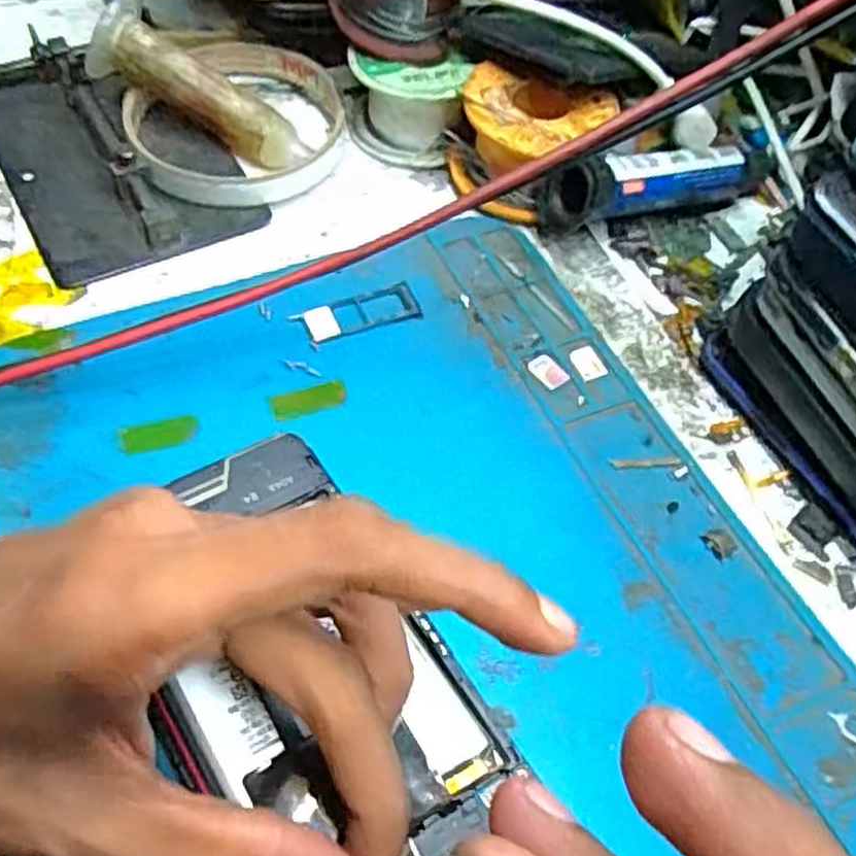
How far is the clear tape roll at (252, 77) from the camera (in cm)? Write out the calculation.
Edges: (122, 124), (346, 124)
Real span ≈ 8.5 cm
Span in the image = 346 − 122 = 224 px
Focal length ≈ 780 px
Depth = focal length × real span / span in the image = 780 × 8.5 / 224 = 29.6 cm
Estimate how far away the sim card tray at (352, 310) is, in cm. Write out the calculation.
Edges: (304, 329), (415, 298)
Real span ≈ 3.8 cm
Span in the image = √((415 − 304)² + (329 − 298)²) = 115 px
Depth = focal length × real span / span in the image = 780 × 3.8 / 115 = 25.8 cm
